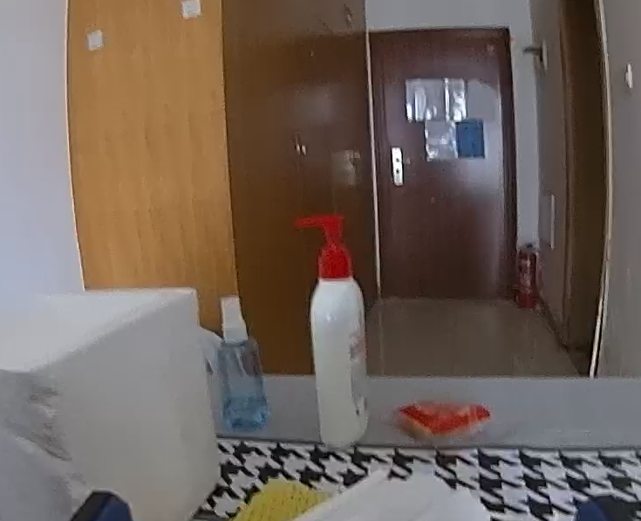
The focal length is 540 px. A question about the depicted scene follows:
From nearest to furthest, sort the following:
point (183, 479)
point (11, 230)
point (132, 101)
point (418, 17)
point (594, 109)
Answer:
point (183, 479)
point (11, 230)
point (132, 101)
point (594, 109)
point (418, 17)

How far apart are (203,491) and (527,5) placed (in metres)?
4.050

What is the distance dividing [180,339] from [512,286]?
377.5 cm

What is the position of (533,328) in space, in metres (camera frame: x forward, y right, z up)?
(3.117, 1.319, -0.398)

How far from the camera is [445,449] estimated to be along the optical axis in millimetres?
432

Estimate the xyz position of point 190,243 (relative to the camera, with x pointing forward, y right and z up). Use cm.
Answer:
(159.7, -39.4, 5.9)

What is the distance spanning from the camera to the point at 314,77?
243.3 cm

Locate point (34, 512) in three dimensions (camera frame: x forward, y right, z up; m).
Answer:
(0.254, -0.171, -0.139)

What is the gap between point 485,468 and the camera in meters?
0.393

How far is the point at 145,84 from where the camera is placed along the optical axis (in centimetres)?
154.3

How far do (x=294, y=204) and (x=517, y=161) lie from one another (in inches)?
87.42

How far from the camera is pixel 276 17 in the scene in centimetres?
190.0

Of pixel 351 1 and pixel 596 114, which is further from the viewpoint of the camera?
pixel 351 1

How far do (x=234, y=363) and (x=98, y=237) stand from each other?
53.89 inches

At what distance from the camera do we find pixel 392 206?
3.944m

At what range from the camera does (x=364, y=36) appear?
12.156 ft

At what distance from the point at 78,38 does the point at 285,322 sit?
50.63 inches

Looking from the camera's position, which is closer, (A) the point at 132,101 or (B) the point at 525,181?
(A) the point at 132,101

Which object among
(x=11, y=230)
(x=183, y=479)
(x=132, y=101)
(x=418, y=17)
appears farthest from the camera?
(x=418, y=17)

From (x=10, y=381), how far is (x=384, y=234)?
3.814m

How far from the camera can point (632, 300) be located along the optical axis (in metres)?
1.610

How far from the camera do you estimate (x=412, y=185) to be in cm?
388.7
